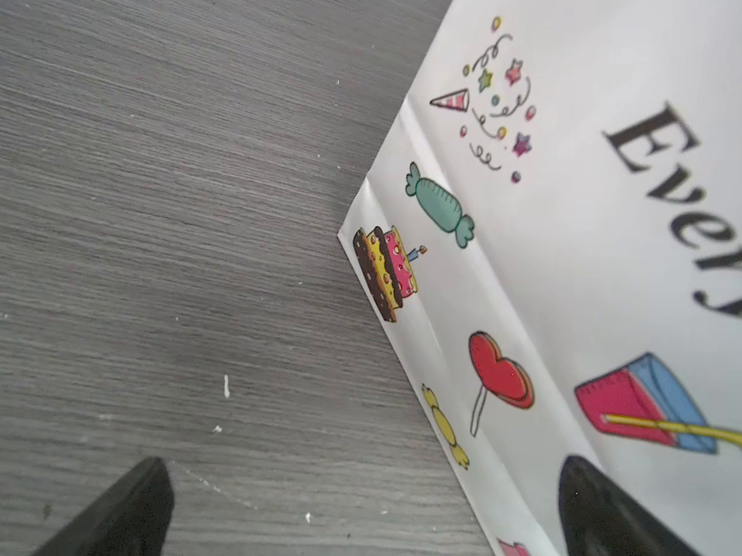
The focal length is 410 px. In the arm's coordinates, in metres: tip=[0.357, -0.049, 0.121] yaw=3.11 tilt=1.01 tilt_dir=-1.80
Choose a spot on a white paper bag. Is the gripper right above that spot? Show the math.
White paper bag: pixel (629, 233)
Spot straight below the gripper: (286, 499)
Offset right in the picture ≈ 0.055 m
Offset up in the picture ≈ 0.050 m
Picture right, in the arm's axes = (cos(yaw), sin(yaw)) = (cos(3.11), sin(3.11)) = (-1.000, 0.032)
Picture up, in the arm's axes = (-sin(yaw), cos(yaw)) = (-0.032, -1.000)
Move = offset right × picture right + offset up × picture up = 0.055 × (-1.000, 0.032) + 0.050 × (-0.032, -1.000) = (-0.057, -0.048) m
Target = tip + move = (0.357, -0.049) + (-0.057, -0.048) = (0.300, -0.097) m
Distance to move = √((-0.057)² + (-0.048)²) = 0.075 m
Lined up (within 0.02 m)? 0.075 ≥ 0.02, so no
